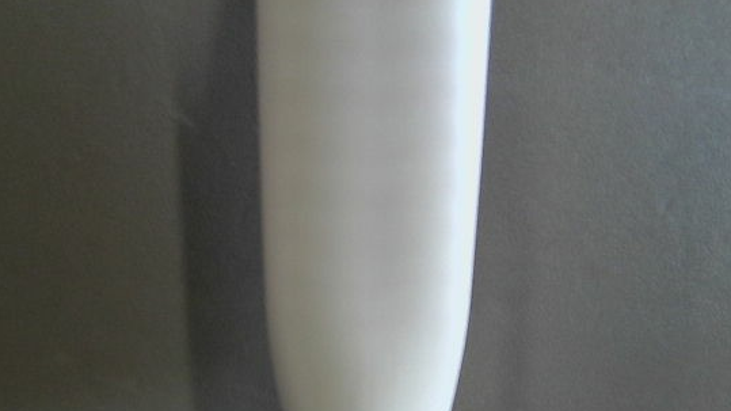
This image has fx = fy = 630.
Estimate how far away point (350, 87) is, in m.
0.117
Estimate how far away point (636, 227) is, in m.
0.189
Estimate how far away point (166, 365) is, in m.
0.193
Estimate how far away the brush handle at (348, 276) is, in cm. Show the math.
Actual span ≈ 4.1 cm
Edge pixels: (266, 276), (471, 276)
Span in the image = 471 - 266 = 205 px
Distance from the camera = focal length · actual span / span in the image = 630 · 4.1 / 205 = 12.6 cm
